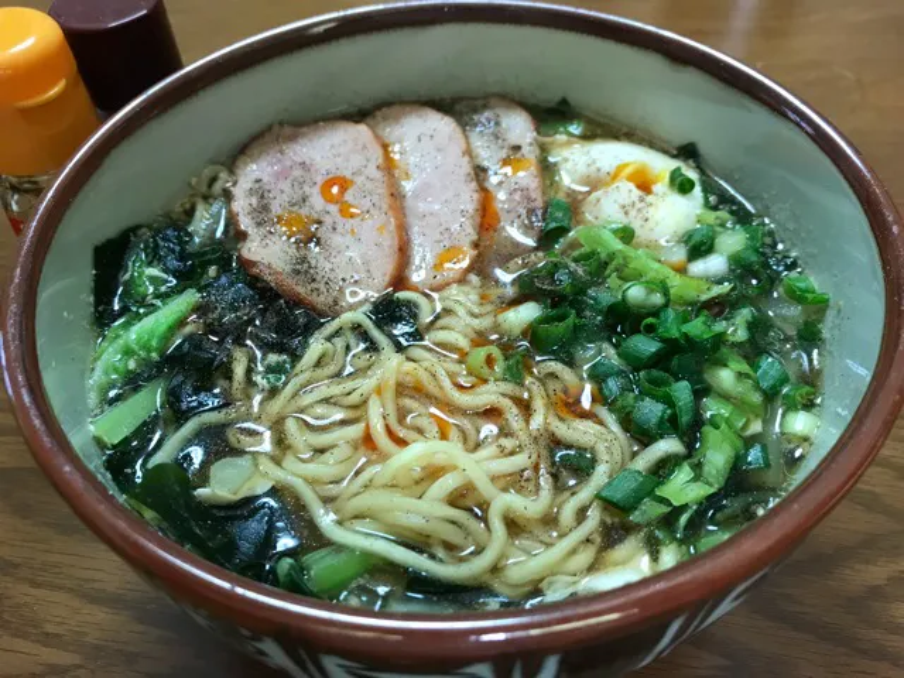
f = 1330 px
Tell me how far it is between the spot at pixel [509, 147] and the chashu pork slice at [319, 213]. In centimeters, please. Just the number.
5.2
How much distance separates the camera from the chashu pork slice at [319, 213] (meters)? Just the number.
0.321
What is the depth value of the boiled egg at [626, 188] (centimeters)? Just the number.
32.1
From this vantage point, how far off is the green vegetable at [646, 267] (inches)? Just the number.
12.0
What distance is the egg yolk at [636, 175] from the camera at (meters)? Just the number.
0.326
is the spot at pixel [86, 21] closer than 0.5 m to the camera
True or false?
True.
